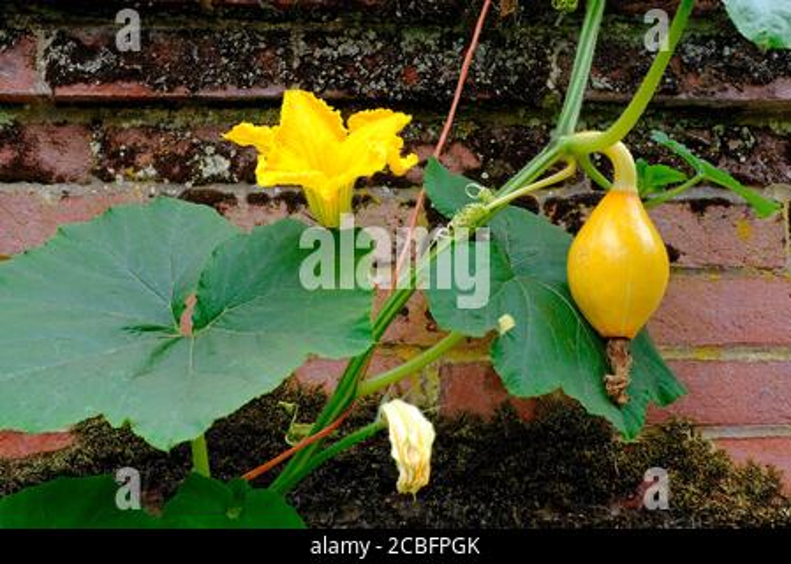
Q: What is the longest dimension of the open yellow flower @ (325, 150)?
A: Estimated 0.15 m.
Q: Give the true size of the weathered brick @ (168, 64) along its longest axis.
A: Estimated 0.22 m.
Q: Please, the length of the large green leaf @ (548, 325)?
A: I make the large green leaf @ (548, 325) about 0.26 m.
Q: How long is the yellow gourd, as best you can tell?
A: That's around 0.21 m.
